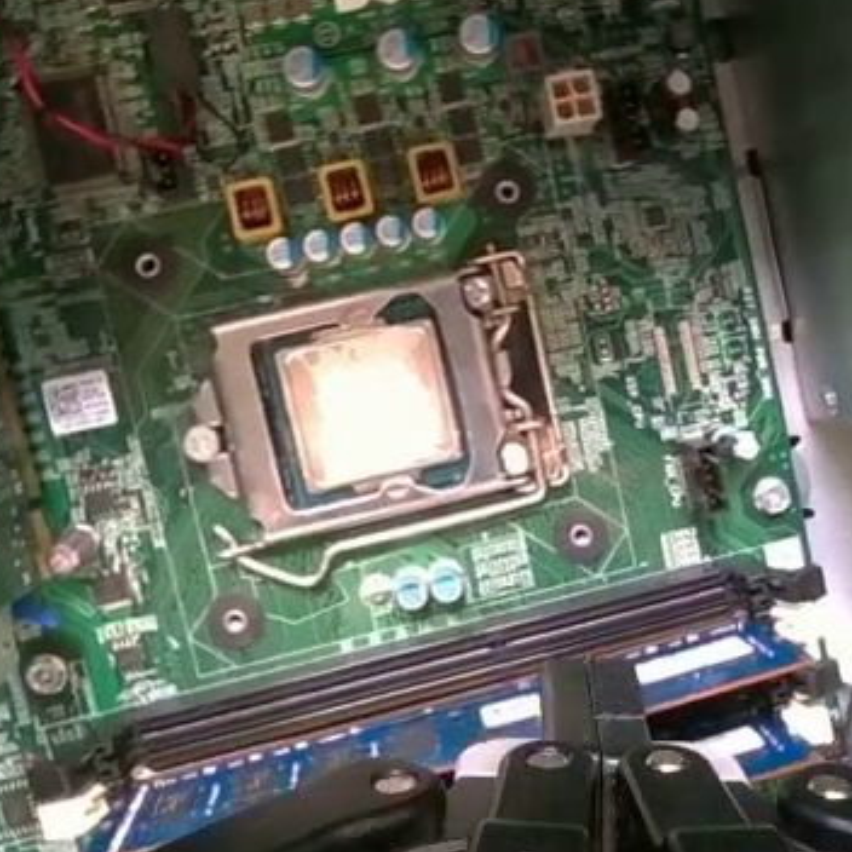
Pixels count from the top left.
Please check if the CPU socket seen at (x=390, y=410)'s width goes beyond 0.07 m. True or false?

false

